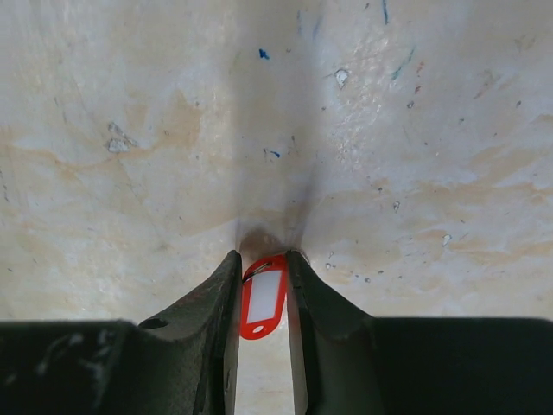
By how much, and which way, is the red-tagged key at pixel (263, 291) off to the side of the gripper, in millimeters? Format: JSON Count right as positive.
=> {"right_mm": -2}
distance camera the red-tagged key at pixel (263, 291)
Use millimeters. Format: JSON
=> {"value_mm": 153}
